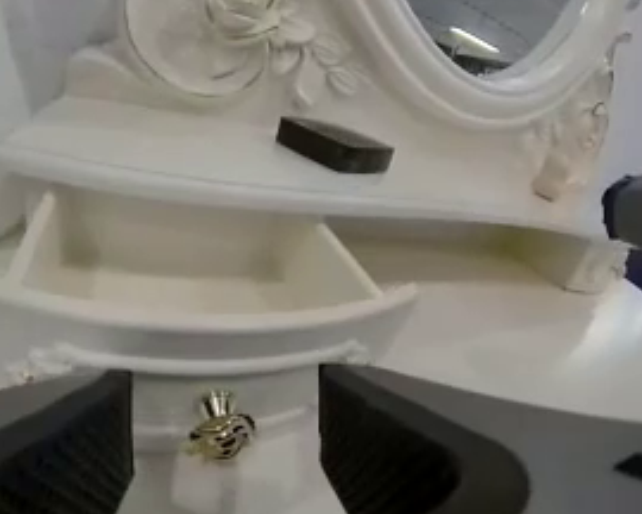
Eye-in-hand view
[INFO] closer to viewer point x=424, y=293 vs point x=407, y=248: point x=424, y=293
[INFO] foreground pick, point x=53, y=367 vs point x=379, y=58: point x=53, y=367
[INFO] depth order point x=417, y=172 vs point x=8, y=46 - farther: point x=417, y=172
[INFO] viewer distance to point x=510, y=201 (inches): 13
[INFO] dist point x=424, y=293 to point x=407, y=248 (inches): 3
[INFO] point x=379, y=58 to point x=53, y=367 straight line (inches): 12
